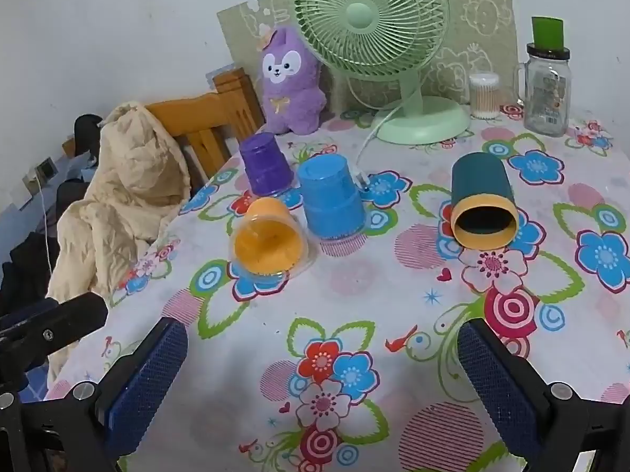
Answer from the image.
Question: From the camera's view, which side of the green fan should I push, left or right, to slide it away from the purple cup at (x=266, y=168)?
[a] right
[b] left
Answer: b

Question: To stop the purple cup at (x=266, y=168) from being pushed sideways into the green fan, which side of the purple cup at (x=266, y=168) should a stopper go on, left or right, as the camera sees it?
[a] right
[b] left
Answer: a

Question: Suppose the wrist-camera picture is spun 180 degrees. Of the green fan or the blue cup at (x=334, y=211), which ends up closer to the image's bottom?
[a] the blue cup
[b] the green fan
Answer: b

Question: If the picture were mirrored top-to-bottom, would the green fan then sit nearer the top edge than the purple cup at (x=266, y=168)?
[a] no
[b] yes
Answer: a

